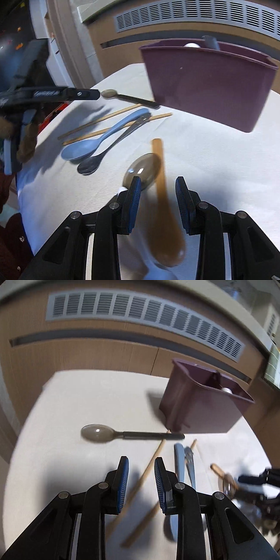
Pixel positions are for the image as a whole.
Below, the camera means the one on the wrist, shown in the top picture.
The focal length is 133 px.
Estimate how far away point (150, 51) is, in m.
0.147
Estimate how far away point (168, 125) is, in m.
0.189
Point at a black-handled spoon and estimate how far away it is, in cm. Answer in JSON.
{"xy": [128, 97], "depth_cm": 25.3}
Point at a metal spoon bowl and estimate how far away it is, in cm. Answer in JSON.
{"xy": [144, 170], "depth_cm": 13.6}
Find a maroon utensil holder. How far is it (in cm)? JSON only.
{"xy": [207, 83], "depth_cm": 14.2}
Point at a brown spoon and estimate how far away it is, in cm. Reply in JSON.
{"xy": [165, 206], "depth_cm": 12.0}
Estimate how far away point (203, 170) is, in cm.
13.7
